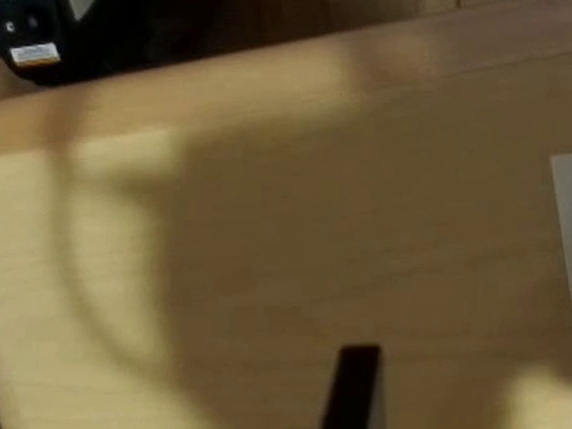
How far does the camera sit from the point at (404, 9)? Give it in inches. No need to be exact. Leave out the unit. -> 45
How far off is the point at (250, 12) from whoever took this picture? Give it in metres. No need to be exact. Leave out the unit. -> 1.22
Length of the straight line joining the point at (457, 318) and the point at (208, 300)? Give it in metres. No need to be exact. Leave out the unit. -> 0.12
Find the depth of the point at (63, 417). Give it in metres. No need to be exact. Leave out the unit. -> 0.49
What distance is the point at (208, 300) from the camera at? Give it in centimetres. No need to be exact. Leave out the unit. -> 44
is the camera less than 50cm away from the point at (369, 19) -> no
